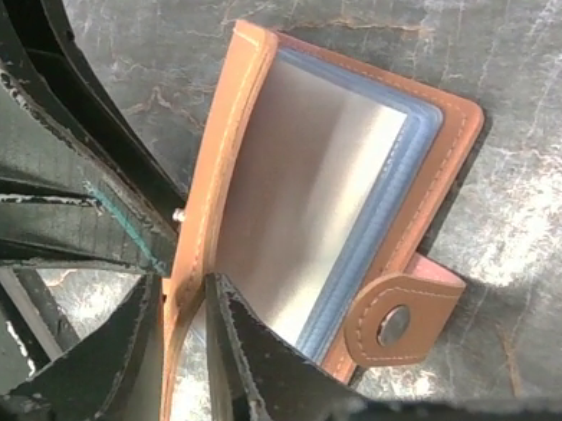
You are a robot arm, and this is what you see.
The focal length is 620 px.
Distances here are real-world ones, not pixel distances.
What's the as-the-crow-flies distance from the point at (92,289) to the point at (154,302)?
15.7 cm
How far is the point at (12,372) to the point at (315,352)?
19.8 cm
what depth is the point at (164,46) at
24.8 cm
farther from camera: the point at (92,289) or the point at (315,352)?
the point at (92,289)
Of the two, the point at (12,372) and the point at (453,19), which one is farther back?
the point at (12,372)
The point at (154,302) or the point at (407,265): which one is farther away from the camera?
the point at (407,265)
